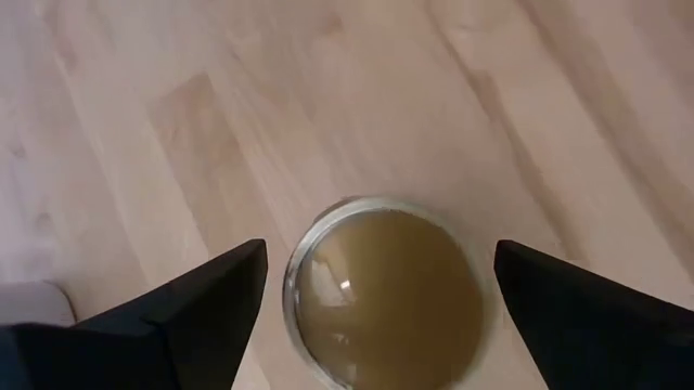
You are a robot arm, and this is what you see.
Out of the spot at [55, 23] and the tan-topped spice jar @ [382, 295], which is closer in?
tan-topped spice jar @ [382, 295]
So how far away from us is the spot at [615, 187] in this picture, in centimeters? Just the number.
18.8
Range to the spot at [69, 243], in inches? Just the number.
9.2
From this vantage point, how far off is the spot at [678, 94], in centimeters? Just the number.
18.7
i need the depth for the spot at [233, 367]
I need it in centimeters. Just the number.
8.6
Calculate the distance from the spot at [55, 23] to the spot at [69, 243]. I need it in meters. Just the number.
0.157
